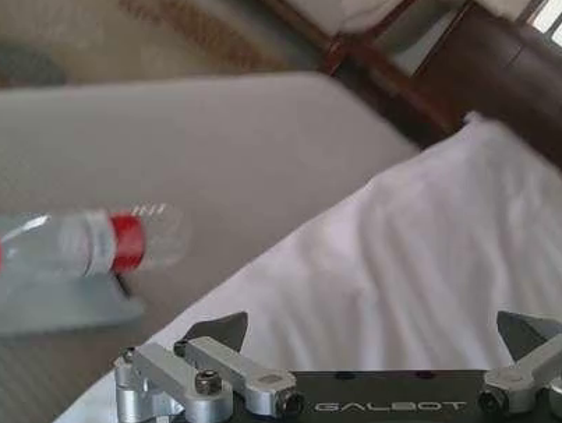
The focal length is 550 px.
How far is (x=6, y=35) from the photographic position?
5.689 feet

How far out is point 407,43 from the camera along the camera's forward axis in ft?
10.21

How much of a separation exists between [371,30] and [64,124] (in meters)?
2.35

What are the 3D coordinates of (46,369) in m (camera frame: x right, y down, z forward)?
(-0.190, 0.129, 0.475)

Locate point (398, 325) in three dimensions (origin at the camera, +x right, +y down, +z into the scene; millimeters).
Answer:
(103, 101, 478)

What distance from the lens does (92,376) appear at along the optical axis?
0.49 metres

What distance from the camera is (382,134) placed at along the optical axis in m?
1.49

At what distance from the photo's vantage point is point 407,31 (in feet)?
9.72

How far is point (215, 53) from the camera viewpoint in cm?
255.6

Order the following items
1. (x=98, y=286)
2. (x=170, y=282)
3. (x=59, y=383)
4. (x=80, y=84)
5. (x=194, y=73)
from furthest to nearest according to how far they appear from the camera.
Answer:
(x=194, y=73)
(x=80, y=84)
(x=170, y=282)
(x=98, y=286)
(x=59, y=383)

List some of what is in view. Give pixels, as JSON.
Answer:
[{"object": "clear bottle", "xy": [70, 247]}]

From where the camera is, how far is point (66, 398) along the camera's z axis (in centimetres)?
46.5

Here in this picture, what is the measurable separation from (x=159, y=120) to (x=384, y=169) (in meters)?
0.59

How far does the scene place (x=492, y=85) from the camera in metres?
2.85

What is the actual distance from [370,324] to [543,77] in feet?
9.04

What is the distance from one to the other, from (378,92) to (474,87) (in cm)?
61.0

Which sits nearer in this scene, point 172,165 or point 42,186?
point 42,186

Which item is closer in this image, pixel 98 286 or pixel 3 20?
pixel 98 286
